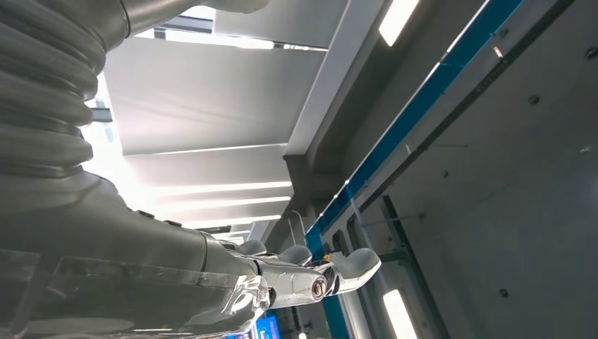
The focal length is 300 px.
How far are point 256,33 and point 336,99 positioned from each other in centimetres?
107.6

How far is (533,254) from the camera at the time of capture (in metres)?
1.789

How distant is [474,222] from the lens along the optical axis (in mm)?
2127

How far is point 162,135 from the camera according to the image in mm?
3367

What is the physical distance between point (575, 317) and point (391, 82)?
222.0cm

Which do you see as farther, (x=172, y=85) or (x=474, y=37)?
(x=172, y=85)

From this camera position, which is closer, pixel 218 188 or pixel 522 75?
pixel 522 75

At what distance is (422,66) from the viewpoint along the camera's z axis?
2.598 metres

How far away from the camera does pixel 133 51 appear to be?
2.511 metres

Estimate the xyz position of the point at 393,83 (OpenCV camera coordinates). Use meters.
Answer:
(0.929, -0.869, 2.934)

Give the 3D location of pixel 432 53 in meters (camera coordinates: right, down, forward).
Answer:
(1.115, -0.994, 2.498)

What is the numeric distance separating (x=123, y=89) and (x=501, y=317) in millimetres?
3505

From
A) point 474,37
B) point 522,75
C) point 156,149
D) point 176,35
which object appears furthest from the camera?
point 156,149

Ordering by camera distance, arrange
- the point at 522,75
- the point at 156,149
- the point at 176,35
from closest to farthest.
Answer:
the point at 522,75 < the point at 176,35 < the point at 156,149

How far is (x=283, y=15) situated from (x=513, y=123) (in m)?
1.920

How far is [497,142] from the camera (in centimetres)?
196.7

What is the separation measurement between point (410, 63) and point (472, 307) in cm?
204.7

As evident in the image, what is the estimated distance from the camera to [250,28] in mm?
2602

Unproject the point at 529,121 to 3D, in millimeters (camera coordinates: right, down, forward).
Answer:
(1378, -311, 1785)

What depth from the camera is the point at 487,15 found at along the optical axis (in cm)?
113.0

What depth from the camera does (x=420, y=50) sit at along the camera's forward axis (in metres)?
2.605

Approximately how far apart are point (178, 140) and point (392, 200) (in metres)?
2.442

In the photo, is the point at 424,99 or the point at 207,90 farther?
the point at 207,90
